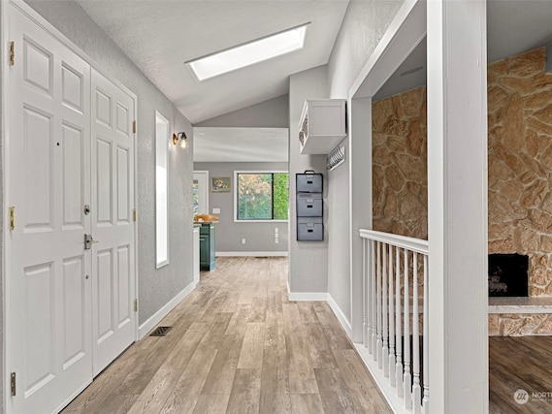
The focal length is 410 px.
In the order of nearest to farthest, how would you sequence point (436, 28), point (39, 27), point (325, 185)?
point (436, 28)
point (39, 27)
point (325, 185)

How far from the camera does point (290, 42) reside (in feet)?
14.2

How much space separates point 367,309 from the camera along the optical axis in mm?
3024

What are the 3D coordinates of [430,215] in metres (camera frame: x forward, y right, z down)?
(1.71, 0.64, 0.04)

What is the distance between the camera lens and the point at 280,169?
412 inches

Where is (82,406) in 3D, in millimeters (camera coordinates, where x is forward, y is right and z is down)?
(2247, -1046, 1083)

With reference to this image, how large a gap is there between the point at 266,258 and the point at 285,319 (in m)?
5.65

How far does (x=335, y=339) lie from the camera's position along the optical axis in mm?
3450

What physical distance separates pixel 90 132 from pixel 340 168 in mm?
2303

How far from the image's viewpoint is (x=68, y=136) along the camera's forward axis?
231 centimetres

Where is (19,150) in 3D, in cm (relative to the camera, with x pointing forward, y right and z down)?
(188, -116, -26)

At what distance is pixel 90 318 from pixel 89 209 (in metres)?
0.67

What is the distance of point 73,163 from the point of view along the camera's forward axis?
2.35m

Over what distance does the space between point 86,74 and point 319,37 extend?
2.45 meters

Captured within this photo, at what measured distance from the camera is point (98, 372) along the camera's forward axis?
267 cm

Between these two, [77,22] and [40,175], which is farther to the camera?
[77,22]

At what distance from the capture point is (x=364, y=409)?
2.20 m

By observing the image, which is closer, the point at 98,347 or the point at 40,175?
the point at 40,175

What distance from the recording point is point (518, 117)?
12.9 ft

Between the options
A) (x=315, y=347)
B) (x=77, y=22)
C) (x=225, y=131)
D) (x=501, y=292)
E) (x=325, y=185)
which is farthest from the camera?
(x=225, y=131)

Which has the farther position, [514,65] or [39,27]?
[514,65]

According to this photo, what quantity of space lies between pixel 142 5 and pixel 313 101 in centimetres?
162

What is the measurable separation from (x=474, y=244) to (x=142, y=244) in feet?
9.03
